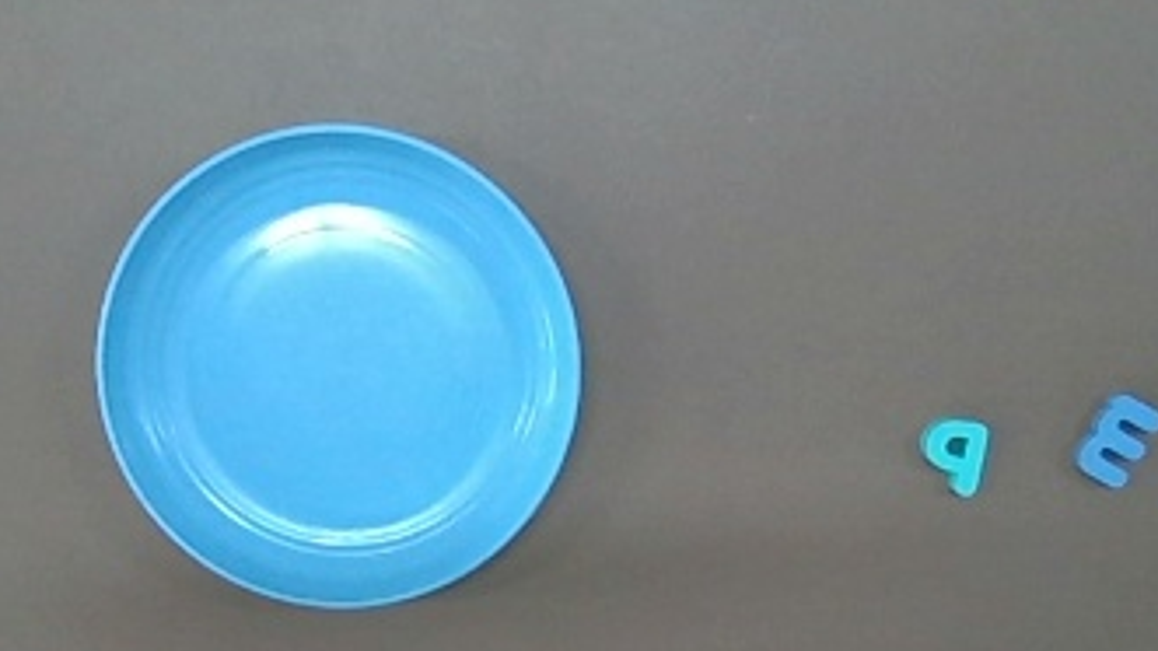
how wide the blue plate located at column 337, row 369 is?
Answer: 19.8 centimeters
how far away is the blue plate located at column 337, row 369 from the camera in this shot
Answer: 57.2 centimeters
